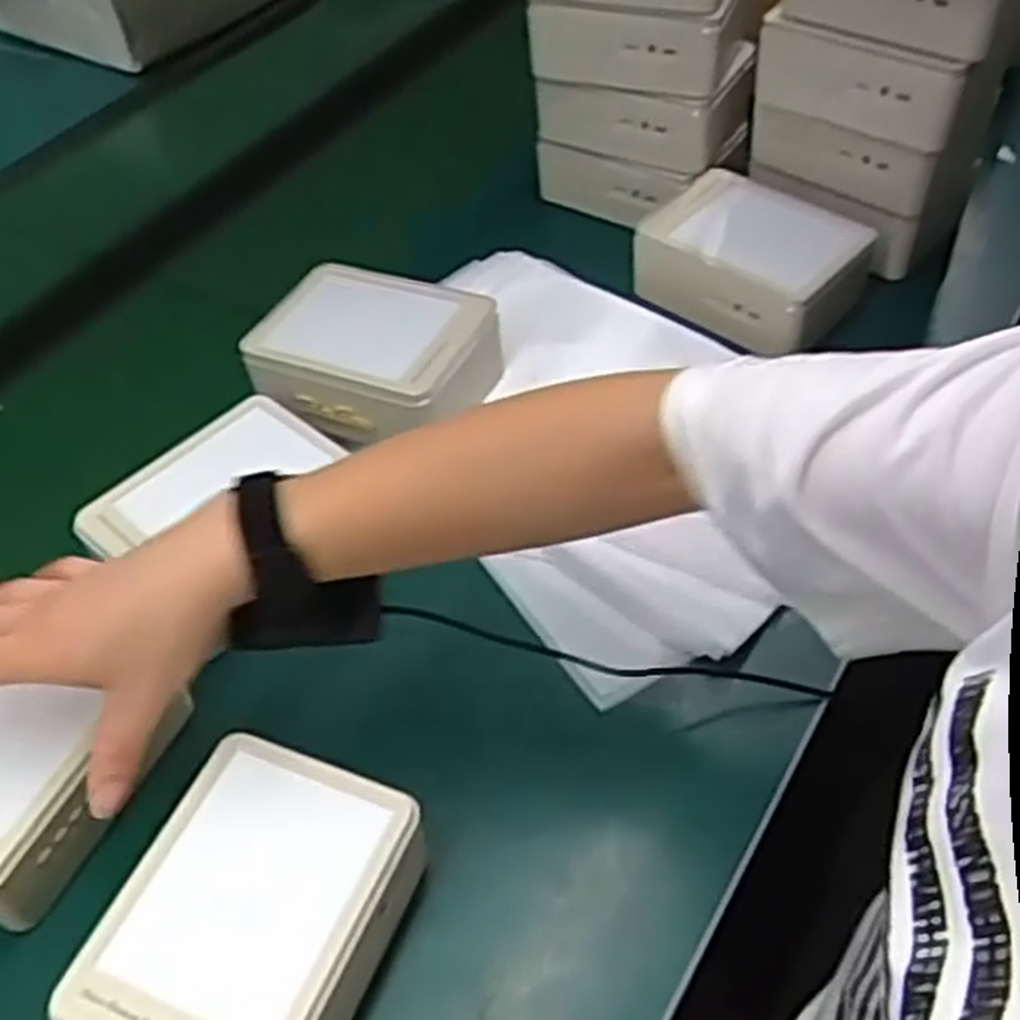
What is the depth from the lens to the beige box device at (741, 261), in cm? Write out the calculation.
Edges: (641, 222), (852, 306)
Actual size across the view ≈ 15.6 cm
Size in the image = sqrt((852 - 641)^2 + (306 - 222)^2) = 227 px
Focal length ≈ 1070 px
Depth = focal length * actual size / size in the image = 1070 * 15.6 / 227 = 73.5 cm
